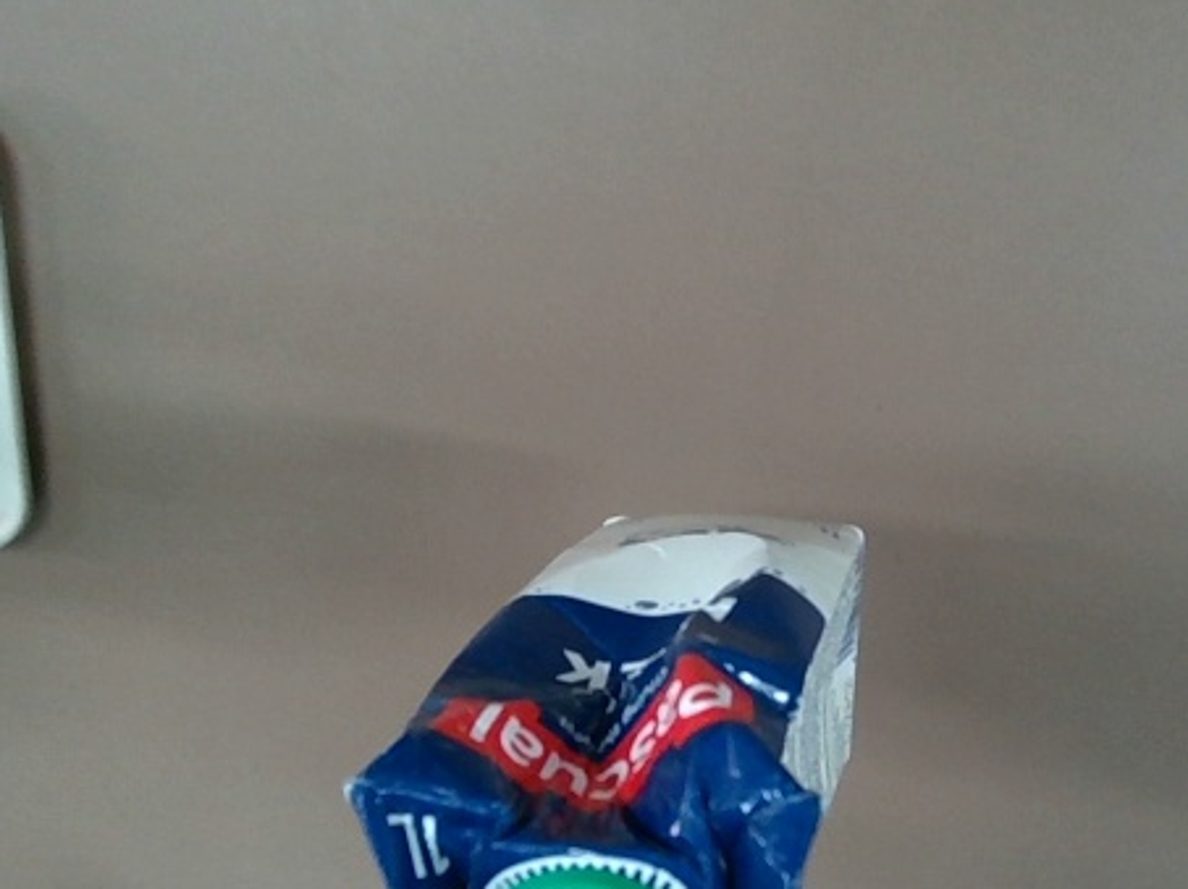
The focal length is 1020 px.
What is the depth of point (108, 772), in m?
0.570
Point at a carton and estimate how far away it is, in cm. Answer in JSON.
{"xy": [620, 714], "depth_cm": 14.9}
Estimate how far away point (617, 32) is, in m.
0.420
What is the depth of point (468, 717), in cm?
14.2
